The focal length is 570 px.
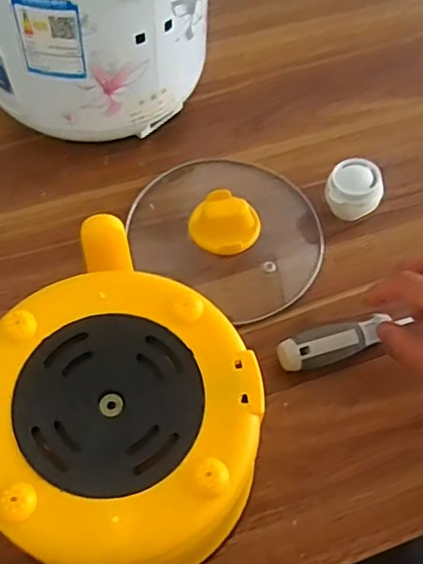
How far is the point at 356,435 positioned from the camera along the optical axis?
399 millimetres

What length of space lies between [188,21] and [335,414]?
0.32 metres

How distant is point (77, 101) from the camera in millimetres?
465

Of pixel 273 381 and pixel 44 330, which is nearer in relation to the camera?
pixel 44 330

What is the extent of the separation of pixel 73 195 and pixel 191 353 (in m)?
0.25

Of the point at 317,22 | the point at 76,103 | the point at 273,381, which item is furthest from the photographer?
the point at 317,22

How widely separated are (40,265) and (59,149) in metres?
0.12

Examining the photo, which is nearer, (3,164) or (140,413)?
(140,413)

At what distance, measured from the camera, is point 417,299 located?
0.36m

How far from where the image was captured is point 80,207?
19.52 inches

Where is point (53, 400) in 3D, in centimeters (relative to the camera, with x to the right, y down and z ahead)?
(-8.2, 6.2, 29.1)

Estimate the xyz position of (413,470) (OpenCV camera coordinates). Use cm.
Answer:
(13.8, 12.9, 38.8)

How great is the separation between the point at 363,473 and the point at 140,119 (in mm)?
333

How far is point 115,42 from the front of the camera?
41.9cm

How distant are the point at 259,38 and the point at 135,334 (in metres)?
0.44

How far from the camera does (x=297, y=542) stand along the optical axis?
0.37 m

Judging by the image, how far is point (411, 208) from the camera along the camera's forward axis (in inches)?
19.81

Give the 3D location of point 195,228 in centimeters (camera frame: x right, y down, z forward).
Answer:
(-1.3, -4.2, 45.2)

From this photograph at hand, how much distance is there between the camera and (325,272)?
46.2 cm

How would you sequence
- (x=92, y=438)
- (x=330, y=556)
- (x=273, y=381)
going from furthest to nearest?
(x=273, y=381)
(x=330, y=556)
(x=92, y=438)

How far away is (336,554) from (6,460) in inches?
8.81

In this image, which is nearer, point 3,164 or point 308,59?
point 3,164

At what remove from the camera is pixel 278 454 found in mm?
391
